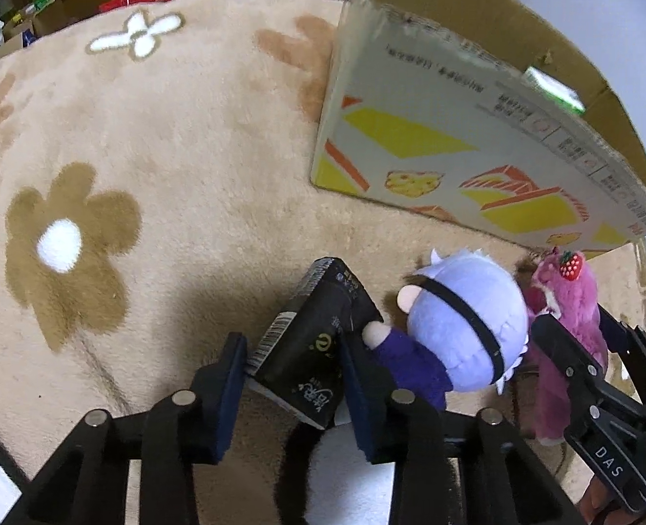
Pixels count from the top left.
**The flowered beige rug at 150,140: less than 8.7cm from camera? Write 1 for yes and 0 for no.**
0

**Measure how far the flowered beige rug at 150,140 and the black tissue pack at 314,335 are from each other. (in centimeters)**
15.1cm

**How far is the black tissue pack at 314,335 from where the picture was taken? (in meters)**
0.113m

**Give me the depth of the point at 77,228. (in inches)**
5.1in

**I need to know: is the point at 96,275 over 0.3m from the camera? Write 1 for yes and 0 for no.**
0

